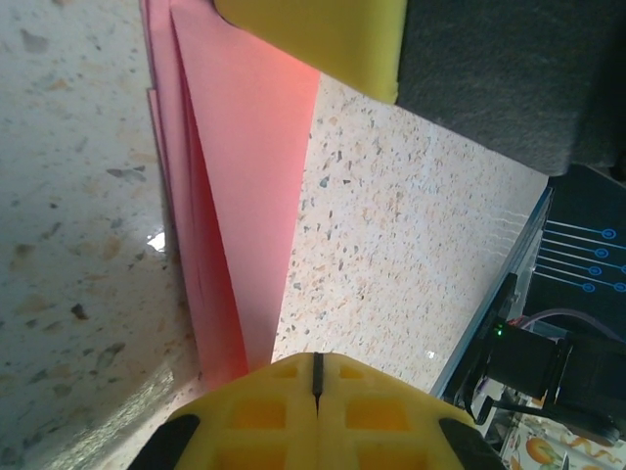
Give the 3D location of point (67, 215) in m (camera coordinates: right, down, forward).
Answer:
(-0.040, -0.003, 0.062)

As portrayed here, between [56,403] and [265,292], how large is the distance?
0.167 feet

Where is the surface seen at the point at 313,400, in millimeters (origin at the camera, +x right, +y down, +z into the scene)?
(0, 29, 67)

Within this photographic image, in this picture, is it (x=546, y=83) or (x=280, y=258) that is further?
(x=280, y=258)

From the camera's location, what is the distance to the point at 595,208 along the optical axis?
0.58 meters

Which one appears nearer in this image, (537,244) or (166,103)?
(166,103)

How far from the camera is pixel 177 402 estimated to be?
9.2 centimetres

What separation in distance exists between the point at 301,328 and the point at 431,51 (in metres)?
0.10

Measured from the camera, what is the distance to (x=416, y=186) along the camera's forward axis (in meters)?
0.17

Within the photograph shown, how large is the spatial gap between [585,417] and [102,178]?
41.7cm

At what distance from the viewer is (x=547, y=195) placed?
57.7 cm

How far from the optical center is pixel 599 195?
1.856ft

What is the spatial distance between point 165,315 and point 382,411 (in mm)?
49

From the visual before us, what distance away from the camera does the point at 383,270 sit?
0.17 metres

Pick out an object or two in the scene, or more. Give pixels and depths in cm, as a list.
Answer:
- paper plane (245, 196): 9.0 cm

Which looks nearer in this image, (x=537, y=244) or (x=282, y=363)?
(x=282, y=363)

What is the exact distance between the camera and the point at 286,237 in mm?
105

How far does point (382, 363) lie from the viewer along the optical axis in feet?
0.65
